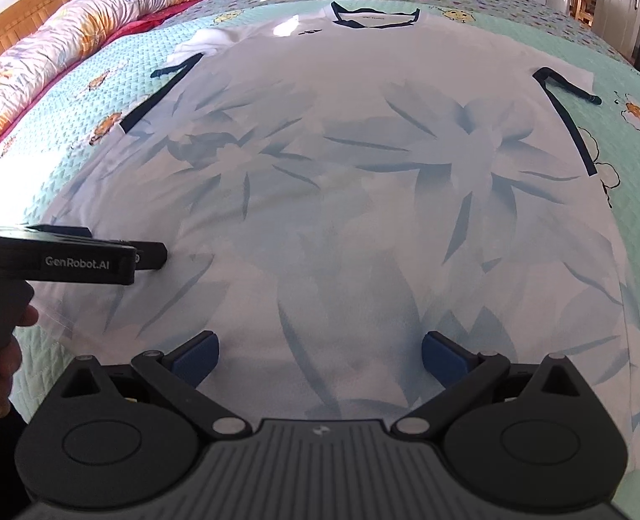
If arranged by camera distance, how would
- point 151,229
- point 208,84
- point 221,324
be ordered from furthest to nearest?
point 208,84
point 151,229
point 221,324

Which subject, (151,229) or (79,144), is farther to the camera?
(79,144)

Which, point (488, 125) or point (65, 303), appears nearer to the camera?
point (65, 303)

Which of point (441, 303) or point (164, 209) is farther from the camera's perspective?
point (164, 209)

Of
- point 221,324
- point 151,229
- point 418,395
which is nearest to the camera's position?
point 418,395

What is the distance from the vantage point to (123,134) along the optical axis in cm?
30.8

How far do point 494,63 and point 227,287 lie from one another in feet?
1.34

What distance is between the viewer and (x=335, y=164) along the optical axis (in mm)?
216

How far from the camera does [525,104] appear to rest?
0.24 meters

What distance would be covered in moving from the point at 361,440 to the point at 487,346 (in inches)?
4.28

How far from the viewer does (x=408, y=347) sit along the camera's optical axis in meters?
0.14

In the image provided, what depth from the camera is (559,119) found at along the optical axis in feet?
0.72

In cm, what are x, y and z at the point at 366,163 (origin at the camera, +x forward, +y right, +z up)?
(21.2, 3.3, 6.9)

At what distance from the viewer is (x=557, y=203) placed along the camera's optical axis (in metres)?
0.17

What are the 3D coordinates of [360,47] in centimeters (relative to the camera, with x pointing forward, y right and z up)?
(34.8, 5.3, 28.6)

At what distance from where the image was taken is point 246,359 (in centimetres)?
14.7

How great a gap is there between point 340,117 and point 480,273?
6.95 inches

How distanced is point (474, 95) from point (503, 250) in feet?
0.63

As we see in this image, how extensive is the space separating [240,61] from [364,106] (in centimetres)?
23.6

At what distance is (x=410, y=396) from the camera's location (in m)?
0.13

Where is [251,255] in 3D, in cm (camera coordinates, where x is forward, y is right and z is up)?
(18.1, -4.0, 0.3)

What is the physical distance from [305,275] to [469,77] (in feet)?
0.97

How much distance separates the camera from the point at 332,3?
46.6cm
